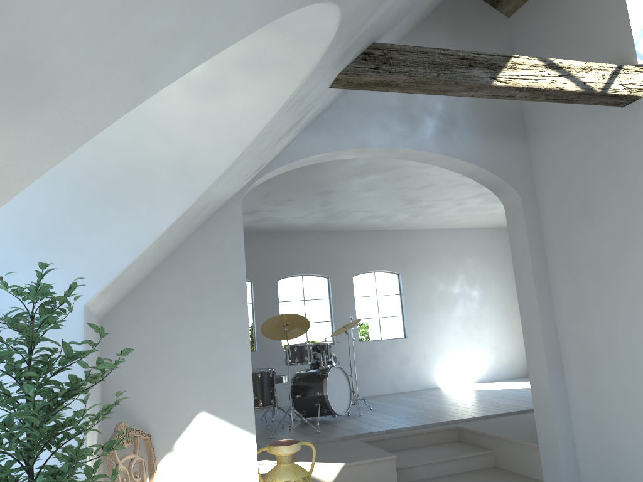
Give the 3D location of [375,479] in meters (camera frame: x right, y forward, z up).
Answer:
(0.48, 4.92, -2.10)

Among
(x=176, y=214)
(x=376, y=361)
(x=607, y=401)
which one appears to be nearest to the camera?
(x=176, y=214)

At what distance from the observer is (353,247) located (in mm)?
10108

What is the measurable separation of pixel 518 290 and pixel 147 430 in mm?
3413

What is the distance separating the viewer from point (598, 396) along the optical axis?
4514mm

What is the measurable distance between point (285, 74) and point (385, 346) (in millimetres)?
8021

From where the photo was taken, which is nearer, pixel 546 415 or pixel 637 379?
pixel 637 379

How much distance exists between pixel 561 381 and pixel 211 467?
304 centimetres

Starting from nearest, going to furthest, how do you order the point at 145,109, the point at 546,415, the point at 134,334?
the point at 145,109
the point at 134,334
the point at 546,415

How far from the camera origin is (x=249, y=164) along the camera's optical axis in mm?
3397

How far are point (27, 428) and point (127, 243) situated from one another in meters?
1.04

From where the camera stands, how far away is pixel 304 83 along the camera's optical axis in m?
2.58

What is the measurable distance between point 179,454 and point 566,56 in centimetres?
441

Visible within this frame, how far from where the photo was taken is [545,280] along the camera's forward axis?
16.4ft

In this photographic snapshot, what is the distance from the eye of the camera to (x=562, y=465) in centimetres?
469

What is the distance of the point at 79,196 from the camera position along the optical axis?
268 cm

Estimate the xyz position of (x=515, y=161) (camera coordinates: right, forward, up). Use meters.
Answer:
(1.79, 5.15, 0.73)

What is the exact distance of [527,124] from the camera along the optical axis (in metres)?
5.24

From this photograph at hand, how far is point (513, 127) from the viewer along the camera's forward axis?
17.1 ft

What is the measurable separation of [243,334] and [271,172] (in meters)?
1.29

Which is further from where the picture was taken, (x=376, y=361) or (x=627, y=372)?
(x=376, y=361)

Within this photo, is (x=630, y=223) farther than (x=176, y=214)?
Yes

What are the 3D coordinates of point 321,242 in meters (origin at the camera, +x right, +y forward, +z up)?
(-0.01, 9.94, -0.03)
